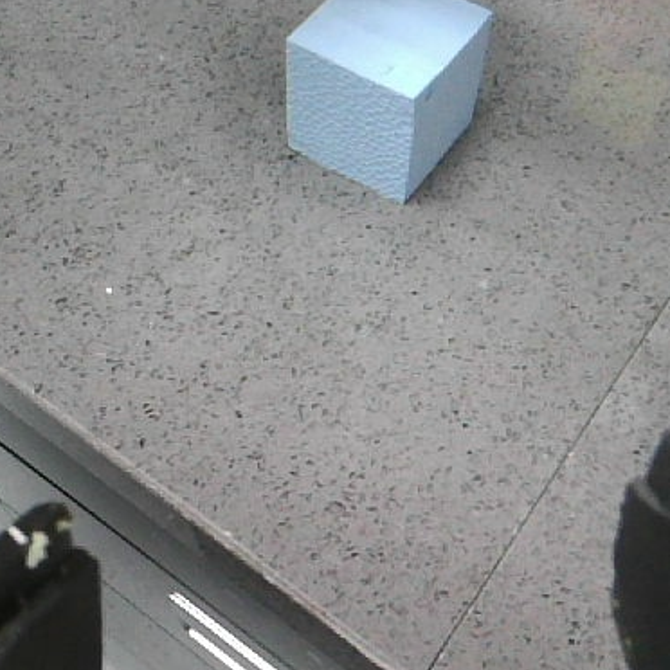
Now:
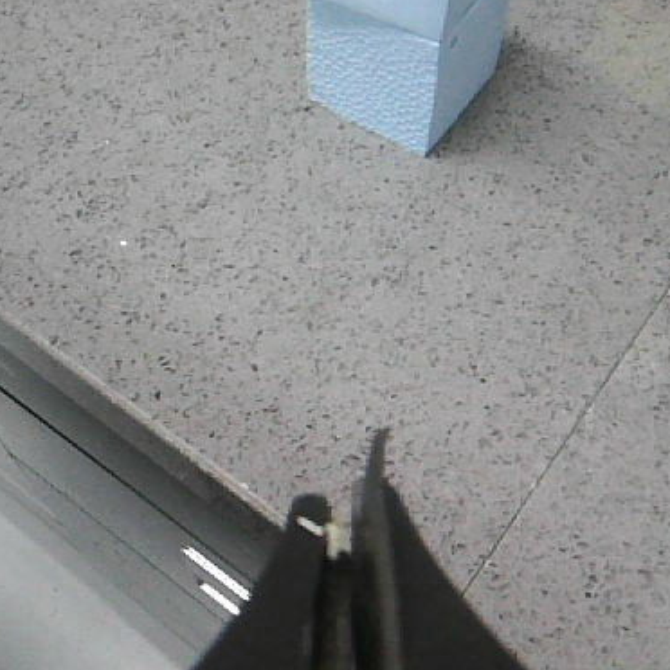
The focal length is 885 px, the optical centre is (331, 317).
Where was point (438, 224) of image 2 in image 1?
[420, 269]
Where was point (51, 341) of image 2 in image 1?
[36, 389]
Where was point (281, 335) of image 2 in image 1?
[265, 381]
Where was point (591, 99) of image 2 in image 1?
[569, 147]
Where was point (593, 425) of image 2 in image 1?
[574, 470]
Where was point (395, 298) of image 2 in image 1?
[378, 343]
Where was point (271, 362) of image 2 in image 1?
[254, 409]
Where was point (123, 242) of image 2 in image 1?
[109, 289]
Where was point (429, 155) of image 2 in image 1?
[409, 202]
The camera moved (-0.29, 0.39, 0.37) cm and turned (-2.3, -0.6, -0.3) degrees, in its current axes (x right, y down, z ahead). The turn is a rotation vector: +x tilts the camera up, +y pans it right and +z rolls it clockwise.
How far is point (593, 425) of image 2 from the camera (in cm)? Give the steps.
Same point in image 1: (574, 470)
Lens distortion: small
Corrected for the turn = (574, 470) rotated by (2.3, 0.6, 0.3) degrees = (582, 435)
Shift in x = 582 - 593 = -11 px
Pixels from centre = 582 - 331 = 251 px
Depth = (focal length · move right - pixels from centre · move ahead) / shift = (885 · (-0.29) - 251 · 0.37) / (-11) = (-256.65 - 92.87) / (-11) = -349.52 / (-11) = 31.8 cm
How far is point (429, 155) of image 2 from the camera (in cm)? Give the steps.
Same point in image 1: (409, 202)
Lens distortion: small
Corrected for the turn = (409, 202) rotated by (2.3, 0.6, 0.3) degrees = (420, 166)
Shift in y = 166 - 155 = 11 px
Pixels from centre = 166 - 317 = -151 px
Depth = (focal length · move down - pixels from centre · move ahead) / shift = (885 · 0.39 - (-151) · 0.37) / 11 = (345.15 - (-55.87)) / 11 = 401.02 / 11 = 36.5 cm
